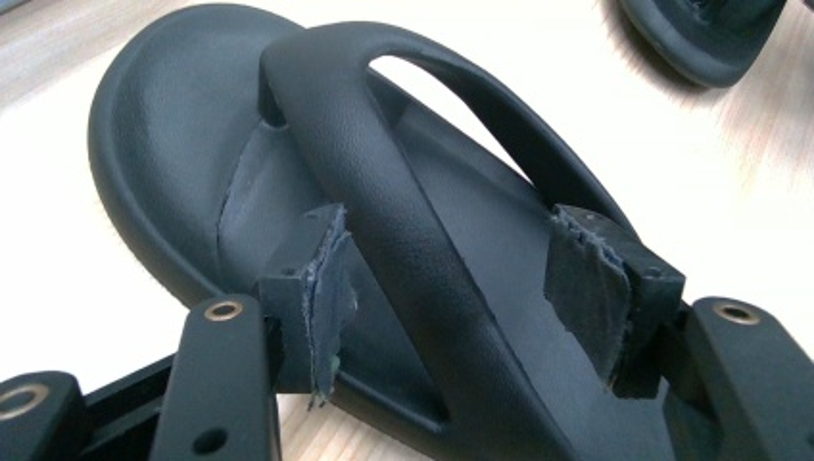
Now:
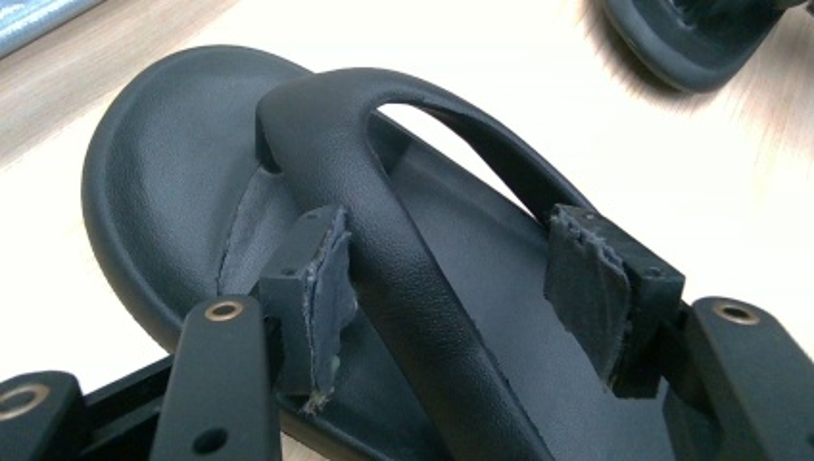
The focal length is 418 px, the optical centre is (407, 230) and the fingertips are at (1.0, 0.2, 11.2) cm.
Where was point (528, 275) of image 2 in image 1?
[524, 238]
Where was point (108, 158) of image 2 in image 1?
[115, 104]
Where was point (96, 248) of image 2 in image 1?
[102, 188]
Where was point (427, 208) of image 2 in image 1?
[423, 166]
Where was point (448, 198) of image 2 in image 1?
[442, 157]
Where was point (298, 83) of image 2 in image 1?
[300, 34]
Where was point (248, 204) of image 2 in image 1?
[250, 155]
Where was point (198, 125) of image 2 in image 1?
[202, 78]
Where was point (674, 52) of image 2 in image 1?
[696, 50]
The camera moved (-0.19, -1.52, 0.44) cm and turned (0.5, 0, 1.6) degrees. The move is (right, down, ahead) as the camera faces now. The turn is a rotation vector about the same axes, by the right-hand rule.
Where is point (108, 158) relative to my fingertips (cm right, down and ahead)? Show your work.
Same point in image 1: (115, 104)
Lens distortion: small
Corrected for the turn = (115, 104) rotated by (-0.5, 0, -1.6) degrees = (112, 116)
Shift in y = 116 − 158 = -42 px
Pixels from centre = 116 − 230 = -114 px
Depth = (focal length × move down − pixels from centre × move ahead) / shift = (418 × (-1.52) − (-114) × 0.44) / (-42) = (-635.36 − (-50.16)) / (-42) = -585.2 / (-42) = 13.9 cm
Right of the camera ≈ -10.1 cm
Down from the camera ≈ -2.4 cm
Offset = (right, down, depth) − fingertips = (-10.1, -2.4, 13.9) − (1.0, 0.2, 11.2) = (-11.1, -2.6, 2.7) cm
Is that point where the fingertips would close? no
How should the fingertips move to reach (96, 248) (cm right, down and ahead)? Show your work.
Same point in image 1: (102, 188)
Lens distortion: small
Corrected for the turn = (102, 188) rotated by (-0.5, 0, -1.6) degrees = (101, 200)
Shift in y = 200 − 248 = -48 px
Pixels from centre = 200 − 230 = -30 px
Depth = (focal length × move down − pixels from centre × move ahead) / shift = (418 × (-1.52) − (-30) × 0.44) / (-48) = (-635.36 − (-13.2)) / (-48) = -622.16 / (-48) = 13.0 cm
Right of the camera = (x − centre x) × depth / focal length = (96 − 407) × 13.0 / 418 = -9.7 cm
Down from the camera = (y − centre y) × depth / focal length = (248 − 230) × 13.0 / 418 = 0.6 cm
Offset = (right, down, depth) − fingertips = (-9.7, 0.6, 13.0) − (1.0, 0.2, 11.2) = (-10.7, 0.4, 1.8) cm
Is that point where the fingertips would close? no
